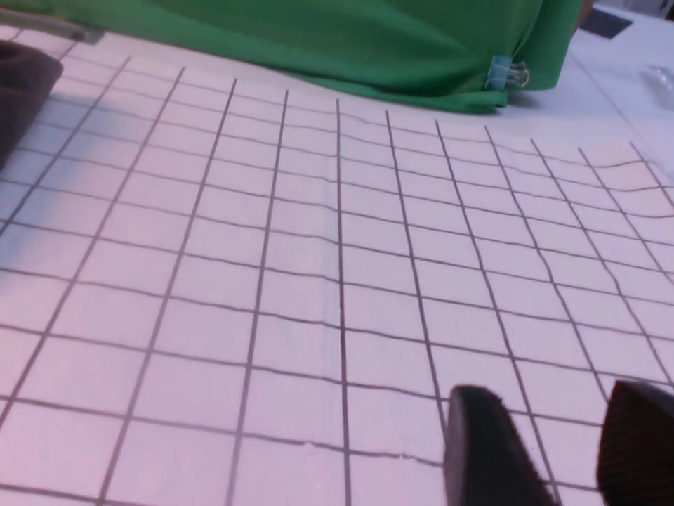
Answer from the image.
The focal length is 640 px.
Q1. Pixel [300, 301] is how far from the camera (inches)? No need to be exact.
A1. 14

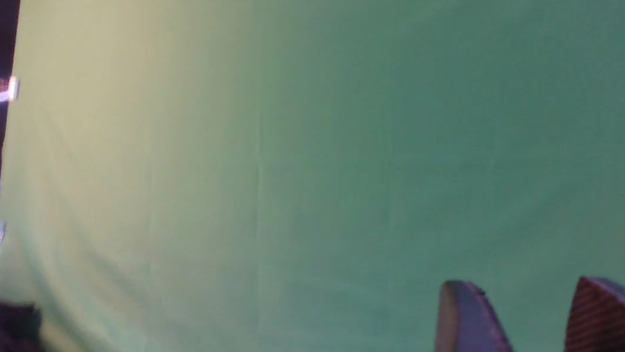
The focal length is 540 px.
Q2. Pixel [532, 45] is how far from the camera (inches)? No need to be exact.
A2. 25

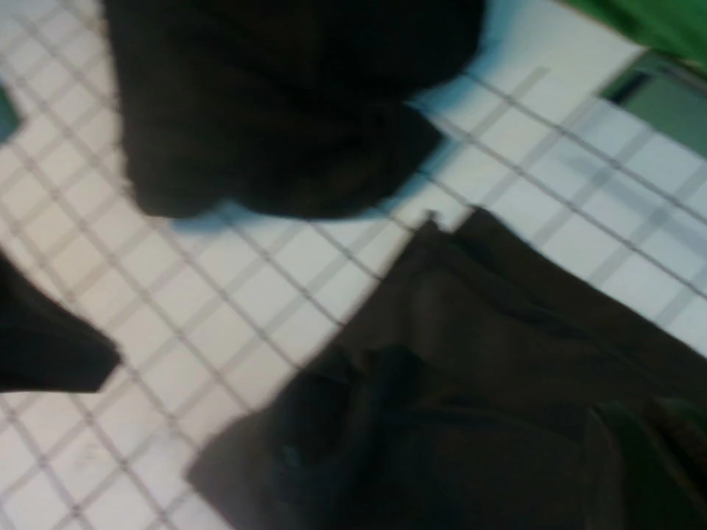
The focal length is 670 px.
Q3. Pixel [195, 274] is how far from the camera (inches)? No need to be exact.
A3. 20

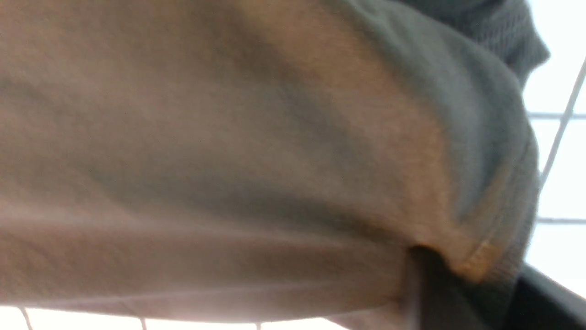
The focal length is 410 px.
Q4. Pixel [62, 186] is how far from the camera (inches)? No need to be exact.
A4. 5

